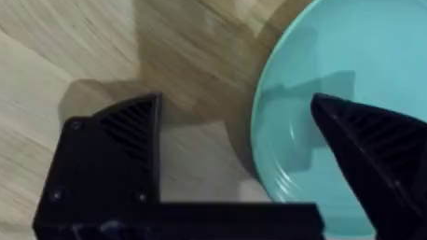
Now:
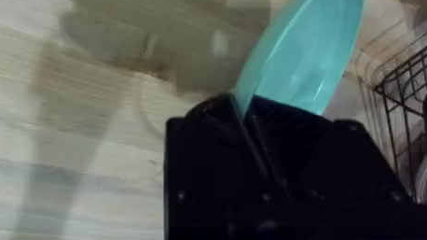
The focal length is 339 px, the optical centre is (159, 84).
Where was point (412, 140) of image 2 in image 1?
out of view
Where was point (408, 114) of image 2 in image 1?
out of view
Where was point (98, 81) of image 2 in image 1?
out of view
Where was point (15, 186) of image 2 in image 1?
out of view
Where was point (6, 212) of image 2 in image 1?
out of view
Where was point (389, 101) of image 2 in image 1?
out of view
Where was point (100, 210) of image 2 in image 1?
out of view
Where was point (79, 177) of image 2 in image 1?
out of view
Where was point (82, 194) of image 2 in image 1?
out of view
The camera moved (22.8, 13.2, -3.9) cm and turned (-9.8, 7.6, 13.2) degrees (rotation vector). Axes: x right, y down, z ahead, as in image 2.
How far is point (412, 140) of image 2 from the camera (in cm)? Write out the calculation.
Match in image 1: out of view, so can't triangulate
Estimated depth ≈ 61.4 cm
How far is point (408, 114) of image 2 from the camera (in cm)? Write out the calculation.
Match in image 1: out of view, so can't triangulate
Estimated depth ≈ 59.5 cm
